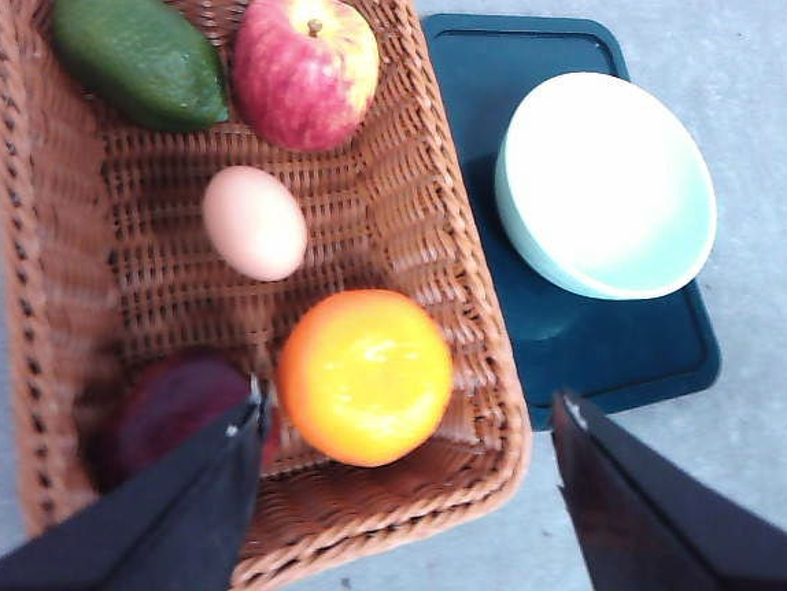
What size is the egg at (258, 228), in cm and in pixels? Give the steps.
Real size ≈ 5.8 cm
Opposite edges: (215, 174), (293, 272)
Apparent size = sqrt((293 - 215)^2 + (272 - 174)^2) = 125 px
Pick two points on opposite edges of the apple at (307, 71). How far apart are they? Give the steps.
Real size ≈ 6.8 cm
Opposite edges: (233, 47), (374, 94)
Apparent size = sqrt((374 - 233)^2 + (94 - 47)^2) = 149 px
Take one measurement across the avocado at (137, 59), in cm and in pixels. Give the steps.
Real size ≈ 5.2 cm
Opposite edges: (108, 101), (173, 8)
Apparent size = sqrt((173 - 108)^2 + (101 - 8)^2) = 113 px
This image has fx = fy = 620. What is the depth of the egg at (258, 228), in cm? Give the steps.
Distance = focal length * real size / apparent size = 620 * 5.8 / 125 = 28.8 cm
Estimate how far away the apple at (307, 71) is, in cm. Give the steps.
Distance = focal length * real size / apparent size = 620 * 6.8 / 149 = 28.3 cm
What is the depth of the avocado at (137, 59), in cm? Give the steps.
Distance = focal length * real size / apparent size = 620 * 5.2 / 113 = 28.5 cm
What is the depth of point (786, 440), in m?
0.42
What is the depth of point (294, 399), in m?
0.26
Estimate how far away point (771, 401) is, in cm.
42.7
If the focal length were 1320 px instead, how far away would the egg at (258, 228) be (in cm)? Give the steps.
Distance = focal length * real size / apparent size = 1320 * 5.8 / 125 = 61.2 cm
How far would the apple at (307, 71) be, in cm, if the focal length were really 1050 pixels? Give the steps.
Distance = focal length * real size / apparent size = 1050 * 6.8 / 149 = 47.9 cm
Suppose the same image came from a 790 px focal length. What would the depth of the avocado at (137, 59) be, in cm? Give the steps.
Distance = focal length * real size / apparent size = 790 * 5.2 / 113 = 36.4 cm
